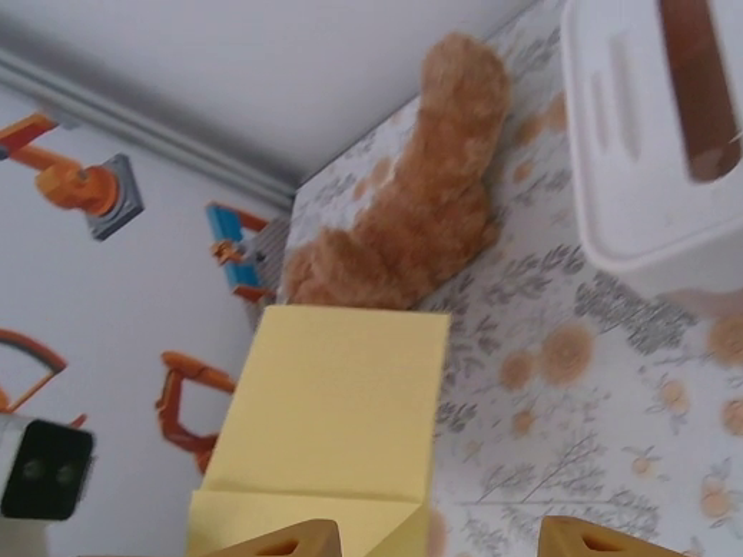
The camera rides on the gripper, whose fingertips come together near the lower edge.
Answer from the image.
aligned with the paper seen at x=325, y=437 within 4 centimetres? No
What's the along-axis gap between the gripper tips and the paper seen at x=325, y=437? About 13.3 centimetres
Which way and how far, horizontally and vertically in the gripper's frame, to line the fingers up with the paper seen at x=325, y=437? Left 4.9 centimetres, down 7.4 centimetres
